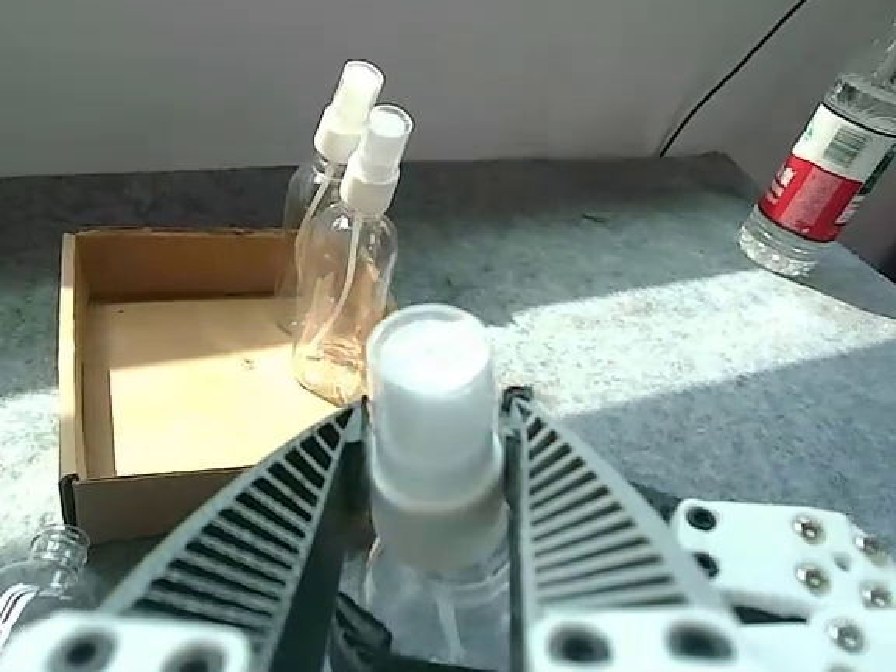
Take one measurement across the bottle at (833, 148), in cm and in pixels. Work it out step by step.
Physical size ≈ 6.1 cm
Endpoints: (804, 130), (879, 178)
Size in the image = √((879 − 804)² + (178 − 130)²) = 89 px
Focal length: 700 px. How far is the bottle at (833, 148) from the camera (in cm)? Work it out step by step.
Distance = focal length × physical size / size in the image = 700 × 6.1 / 89 = 48.0 cm
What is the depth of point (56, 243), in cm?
40.2
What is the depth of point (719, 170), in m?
0.711
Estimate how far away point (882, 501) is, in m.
0.385
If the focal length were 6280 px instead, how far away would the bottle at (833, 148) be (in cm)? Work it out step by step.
Distance = focal length × physical size / size in the image = 6280 × 6.1 / 89 = 430.4 cm
